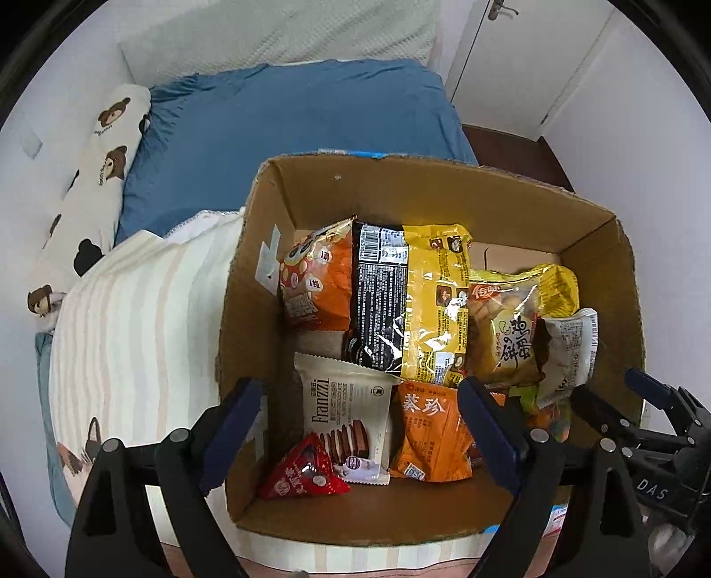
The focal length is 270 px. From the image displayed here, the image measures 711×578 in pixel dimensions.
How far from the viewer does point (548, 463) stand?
0.171 feet

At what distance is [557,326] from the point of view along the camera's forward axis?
0.20m

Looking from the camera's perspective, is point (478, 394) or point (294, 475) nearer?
point (478, 394)

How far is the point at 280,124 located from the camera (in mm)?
750

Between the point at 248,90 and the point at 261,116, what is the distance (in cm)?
23.1

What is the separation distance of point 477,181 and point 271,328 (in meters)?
0.20

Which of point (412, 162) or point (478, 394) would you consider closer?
point (478, 394)

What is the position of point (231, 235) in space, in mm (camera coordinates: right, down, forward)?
(-139, -73, 270)

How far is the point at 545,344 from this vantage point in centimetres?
20.4

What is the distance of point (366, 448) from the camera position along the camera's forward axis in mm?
184

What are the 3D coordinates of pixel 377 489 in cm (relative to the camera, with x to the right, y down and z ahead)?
(1.5, 15.1, 18.3)

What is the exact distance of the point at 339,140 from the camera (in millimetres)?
732

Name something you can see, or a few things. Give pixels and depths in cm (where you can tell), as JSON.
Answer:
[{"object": "orange packet", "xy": [426, 436], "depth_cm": 18.3}, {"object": "yellow-black pack", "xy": [413, 303], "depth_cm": 21.3}, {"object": "bear-print pillow", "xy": [97, 147]}, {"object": "open cardboard box", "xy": [444, 195], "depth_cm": 19.9}, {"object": "blue quilt", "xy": [289, 133], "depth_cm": 73.9}, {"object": "white Franzzi cookie pack", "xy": [342, 408], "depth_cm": 18.1}]

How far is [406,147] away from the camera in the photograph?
72.8cm

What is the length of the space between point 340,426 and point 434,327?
0.344 ft

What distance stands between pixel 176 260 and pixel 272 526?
0.865ft

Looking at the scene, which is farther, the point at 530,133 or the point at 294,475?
the point at 530,133

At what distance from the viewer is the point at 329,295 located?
193 millimetres
